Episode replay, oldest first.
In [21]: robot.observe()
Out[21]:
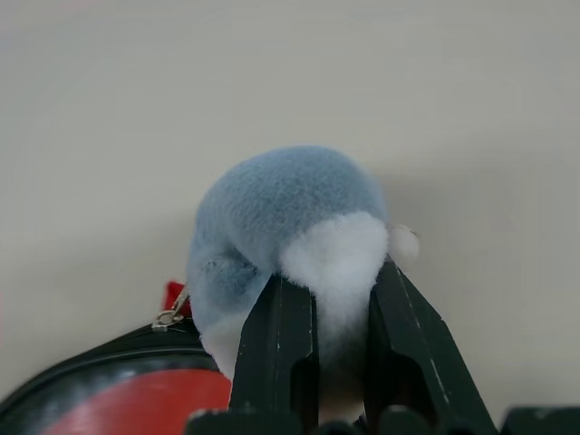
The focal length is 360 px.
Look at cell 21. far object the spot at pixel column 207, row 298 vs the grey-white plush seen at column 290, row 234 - the spot at pixel column 207, row 298
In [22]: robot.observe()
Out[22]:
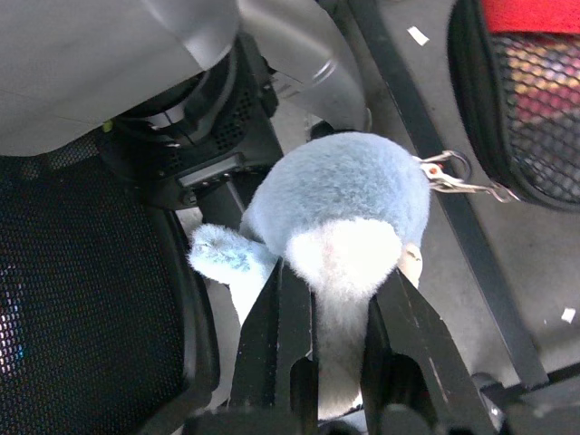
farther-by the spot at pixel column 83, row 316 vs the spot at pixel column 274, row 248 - 0.31 meters
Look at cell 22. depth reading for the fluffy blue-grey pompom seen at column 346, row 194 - 0.08 meters
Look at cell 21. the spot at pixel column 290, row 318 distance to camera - 0.06 meters
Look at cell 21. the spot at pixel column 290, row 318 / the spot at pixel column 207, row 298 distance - 0.04 meters
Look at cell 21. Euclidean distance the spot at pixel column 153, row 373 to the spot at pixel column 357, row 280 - 0.10 meters
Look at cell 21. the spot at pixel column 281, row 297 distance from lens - 0.07 meters
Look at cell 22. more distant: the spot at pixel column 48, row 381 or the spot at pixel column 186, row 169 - the spot at pixel column 48, row 381
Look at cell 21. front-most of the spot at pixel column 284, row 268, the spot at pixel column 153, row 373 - the spot at pixel column 284, row 268
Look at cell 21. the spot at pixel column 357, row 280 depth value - 0.07 meters
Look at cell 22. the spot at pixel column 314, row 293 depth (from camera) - 0.07 meters
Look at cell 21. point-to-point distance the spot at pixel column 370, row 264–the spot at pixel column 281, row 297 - 0.02 meters
